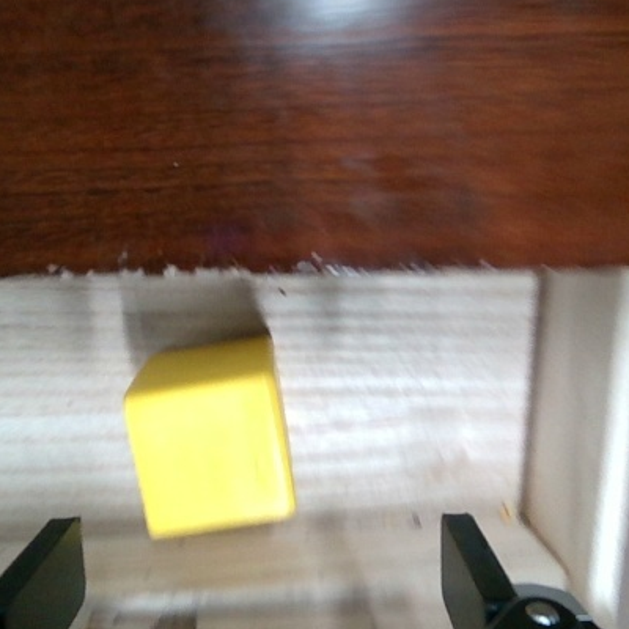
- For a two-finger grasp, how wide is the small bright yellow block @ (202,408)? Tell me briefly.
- The real width of the small bright yellow block @ (202,408) is roughly 48 mm.
